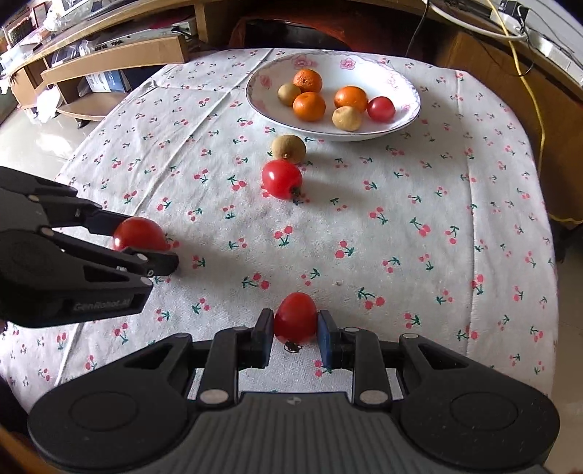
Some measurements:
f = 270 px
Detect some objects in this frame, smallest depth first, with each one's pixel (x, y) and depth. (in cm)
- brown round fruit: [290, 148], 21.8 cm
- brown round fruit: [347, 118], 22.6 cm
- small orange tangerine: [354, 96], 23.1 cm
- small orange tangerine: [308, 106], 23.4 cm
- brown round fruit: [287, 93], 24.9 cm
- small orange tangerine: [308, 80], 25.1 cm
- white floral bowl: [337, 70], 28.8 cm

